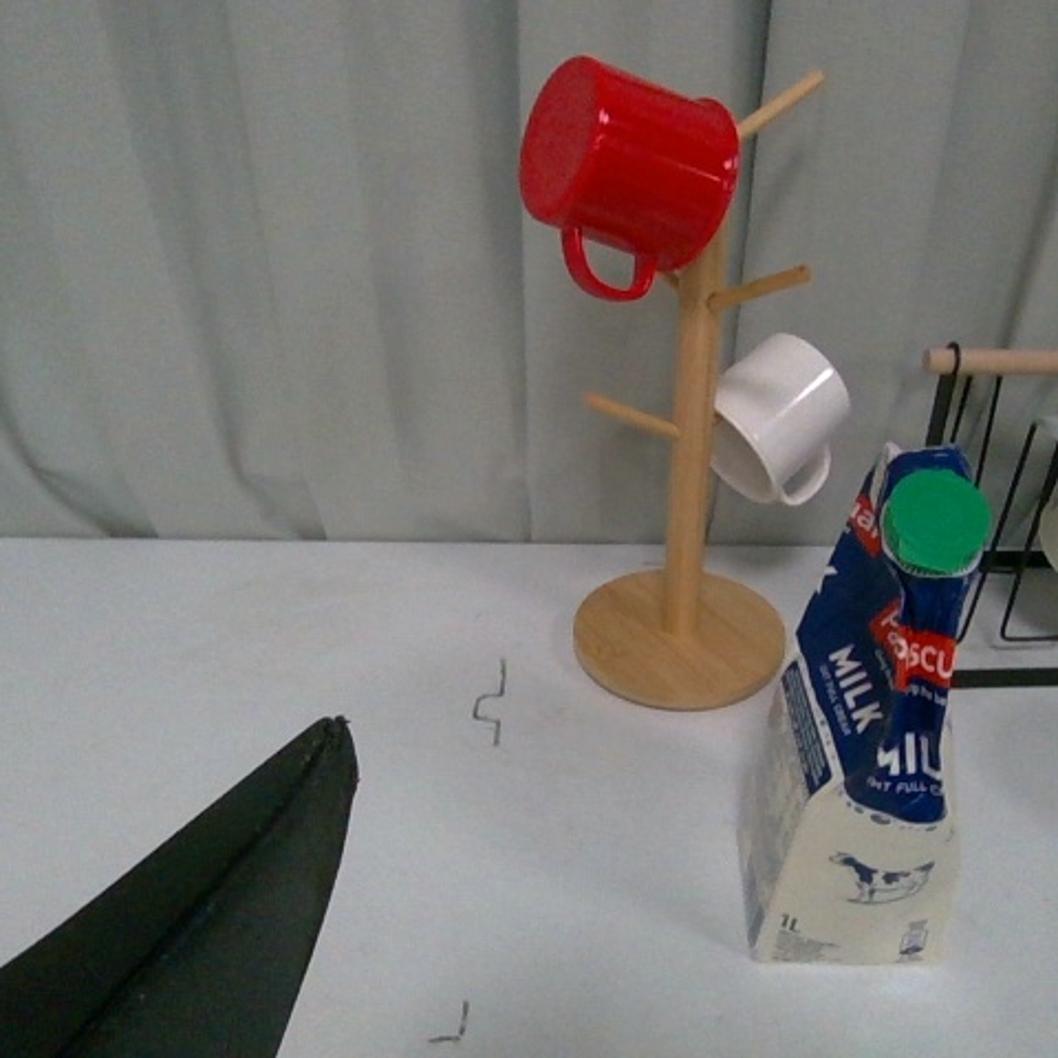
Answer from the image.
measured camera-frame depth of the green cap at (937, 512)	26.0 centimetres
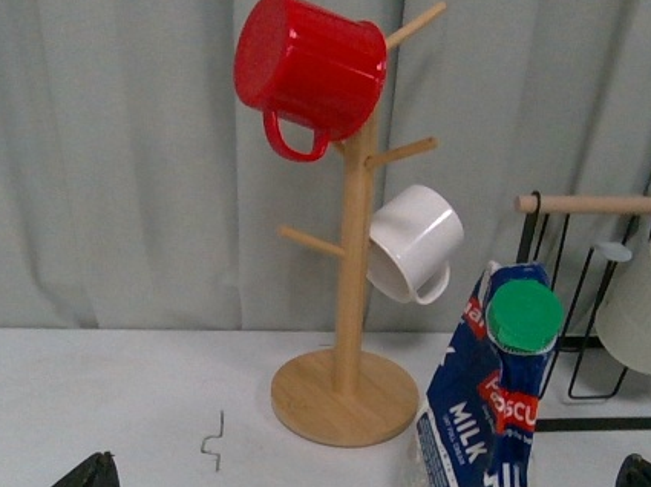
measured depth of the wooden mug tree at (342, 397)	51.4 centimetres
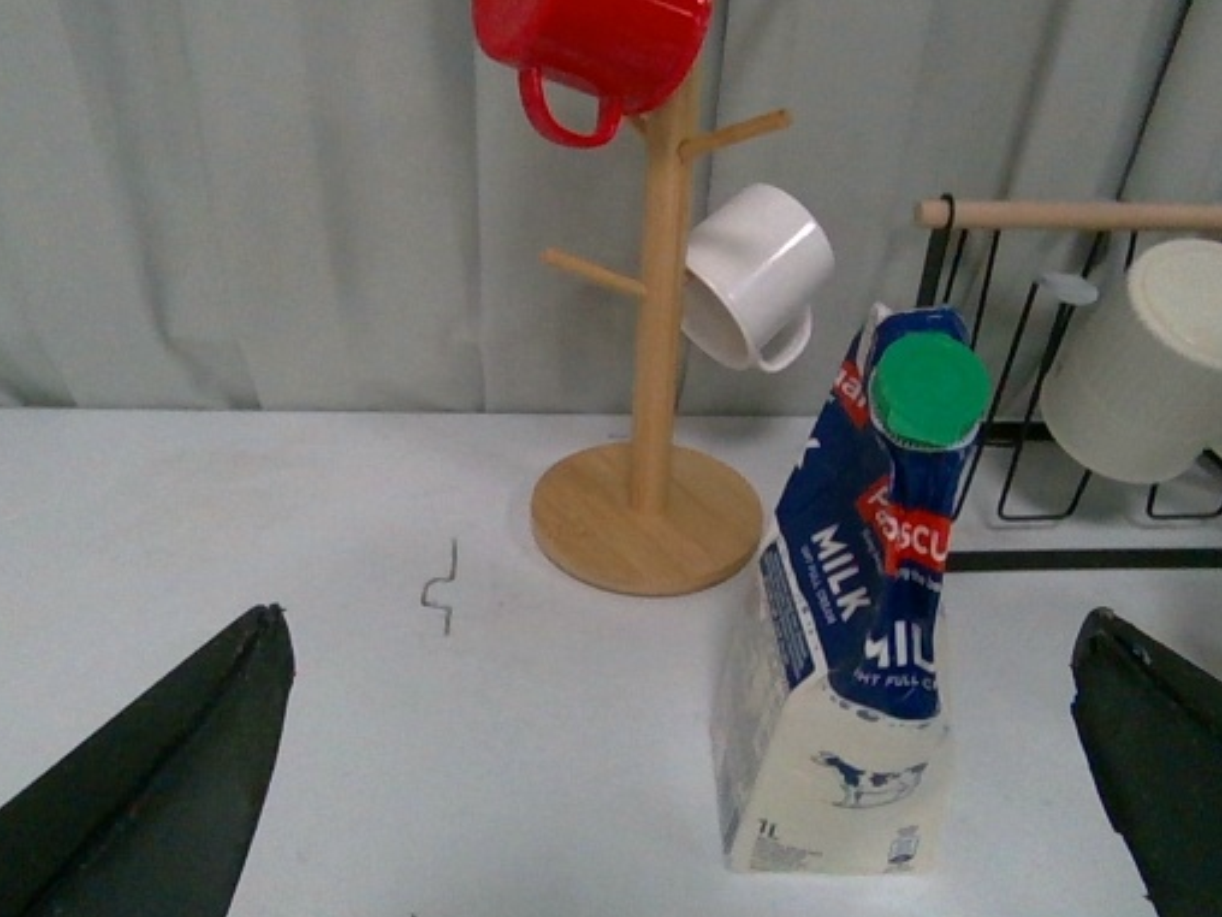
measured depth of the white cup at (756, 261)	45.5 centimetres
